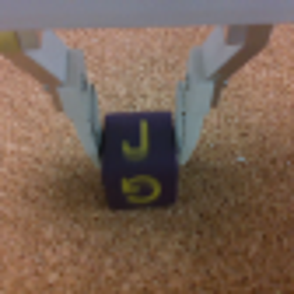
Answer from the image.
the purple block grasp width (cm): 3.3
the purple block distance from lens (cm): 16.4
